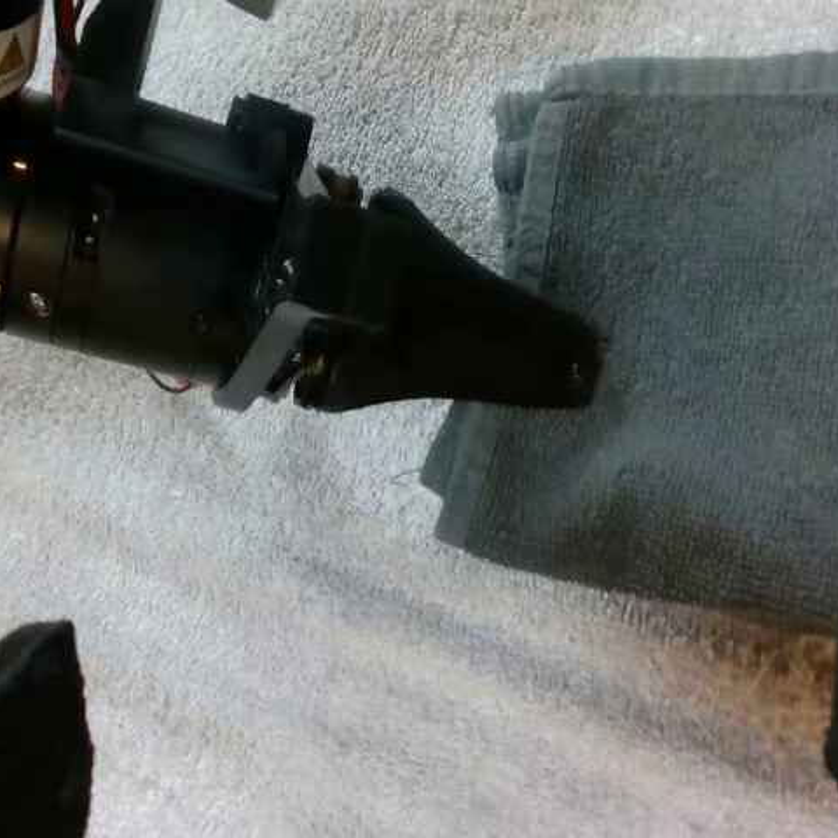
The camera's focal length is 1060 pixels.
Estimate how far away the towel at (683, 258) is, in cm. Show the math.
Actual size ≈ 15.5 cm
Endpoints: (683, 61), (683, 601)
Apparent size = 601 - 61 = 540 px
Distance = focal length * actual size / apparent size = 1060 * 15.5 / 540 = 30.4 cm
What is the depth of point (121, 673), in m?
0.365
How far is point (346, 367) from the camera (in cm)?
23.2
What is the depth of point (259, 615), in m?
0.346
